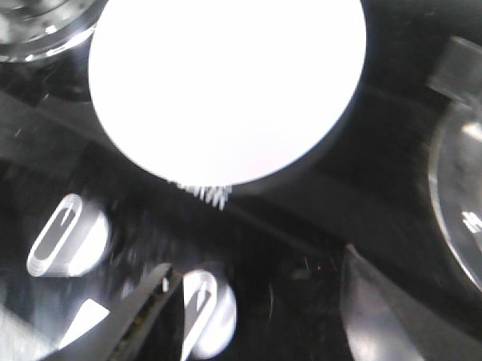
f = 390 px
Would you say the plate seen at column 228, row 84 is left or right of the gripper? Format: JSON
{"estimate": "left"}
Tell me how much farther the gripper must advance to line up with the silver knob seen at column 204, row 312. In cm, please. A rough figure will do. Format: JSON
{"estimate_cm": 7}
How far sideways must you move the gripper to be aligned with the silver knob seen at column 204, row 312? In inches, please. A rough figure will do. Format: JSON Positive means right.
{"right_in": -1}
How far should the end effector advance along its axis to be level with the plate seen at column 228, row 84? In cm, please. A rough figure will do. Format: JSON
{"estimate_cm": 17}
